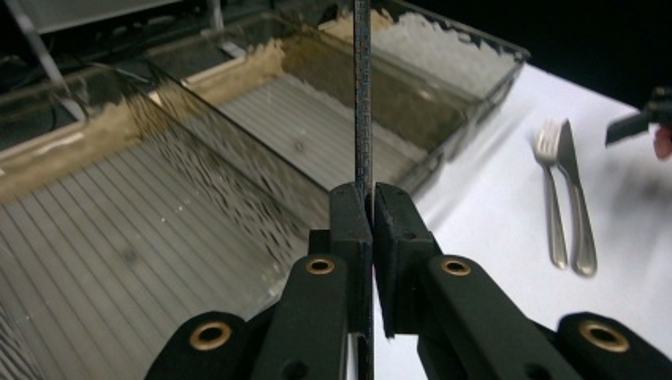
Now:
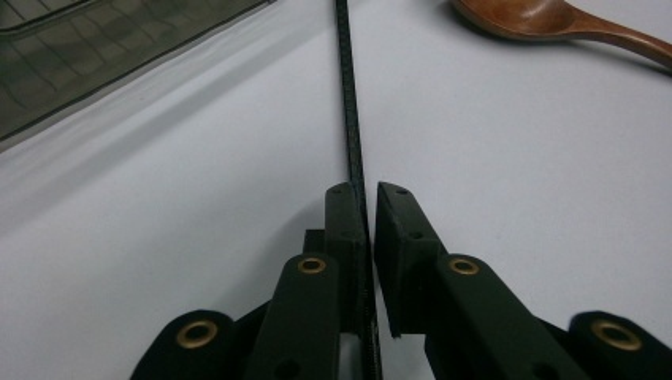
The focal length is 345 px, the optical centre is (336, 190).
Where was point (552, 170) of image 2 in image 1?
out of view
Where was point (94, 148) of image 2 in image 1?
out of view
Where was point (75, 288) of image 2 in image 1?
out of view
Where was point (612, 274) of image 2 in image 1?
out of view
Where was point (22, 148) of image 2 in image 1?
out of view
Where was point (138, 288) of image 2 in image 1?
out of view
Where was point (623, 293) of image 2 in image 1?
out of view
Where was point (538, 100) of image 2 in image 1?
out of view
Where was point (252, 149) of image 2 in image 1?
out of view
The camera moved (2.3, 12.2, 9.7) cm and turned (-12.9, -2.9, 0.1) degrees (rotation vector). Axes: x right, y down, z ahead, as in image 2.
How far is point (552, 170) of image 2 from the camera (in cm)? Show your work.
Same point in image 1: out of view, so can't triangulate
Depth by eye ~ 13.0 cm
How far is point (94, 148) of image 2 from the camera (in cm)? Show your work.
Same point in image 1: out of view, so can't triangulate
Depth by eye ~ 12.3 cm
